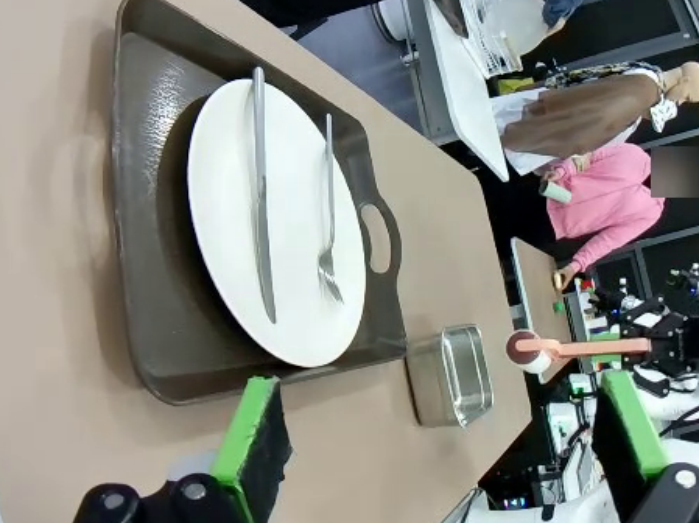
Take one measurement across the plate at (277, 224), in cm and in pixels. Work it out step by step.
Actual size ≈ 24.9 cm
Edges: (222, 88), (331, 361)
Apparent size = sqrt((331 - 222)^2 + (361 - 88)^2) = 294 px
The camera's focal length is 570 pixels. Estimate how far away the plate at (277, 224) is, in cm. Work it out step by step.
Distance from the camera = focal length * actual size / apparent size = 570 * 24.9 / 294 = 48.3 cm
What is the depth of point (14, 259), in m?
0.242
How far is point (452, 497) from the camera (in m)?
0.703
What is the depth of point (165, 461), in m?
0.305
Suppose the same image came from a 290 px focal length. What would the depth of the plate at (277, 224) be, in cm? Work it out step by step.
Distance from the camera = focal length * actual size / apparent size = 290 * 24.9 / 294 = 24.6 cm
